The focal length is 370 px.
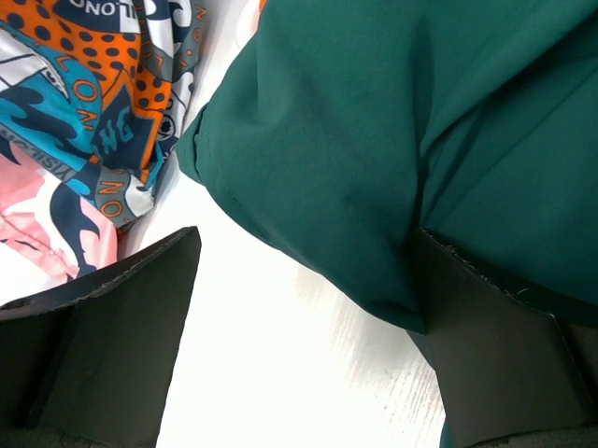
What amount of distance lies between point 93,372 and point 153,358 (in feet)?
0.088

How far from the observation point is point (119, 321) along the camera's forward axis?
0.085 m

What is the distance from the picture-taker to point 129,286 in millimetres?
90

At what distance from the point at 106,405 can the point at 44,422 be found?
1.8cm

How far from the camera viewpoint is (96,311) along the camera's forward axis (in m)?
0.077

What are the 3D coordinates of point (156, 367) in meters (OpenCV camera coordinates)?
(-0.042, 0.046, 0.104)

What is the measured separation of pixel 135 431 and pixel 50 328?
0.047m

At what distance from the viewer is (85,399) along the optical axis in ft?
0.242

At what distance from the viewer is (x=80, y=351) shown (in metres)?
0.072

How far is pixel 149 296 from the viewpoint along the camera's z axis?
10.1cm

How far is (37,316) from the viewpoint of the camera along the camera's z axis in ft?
0.203

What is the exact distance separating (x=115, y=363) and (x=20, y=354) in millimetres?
28

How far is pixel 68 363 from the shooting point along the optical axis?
6.9 cm

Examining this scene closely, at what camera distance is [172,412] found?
337 millimetres

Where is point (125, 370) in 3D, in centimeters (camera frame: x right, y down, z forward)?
(-4.3, 4.0, 8.8)

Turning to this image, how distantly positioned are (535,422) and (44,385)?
0.095 meters

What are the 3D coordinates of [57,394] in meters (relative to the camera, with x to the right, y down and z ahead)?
(-0.045, 0.035, 0.066)
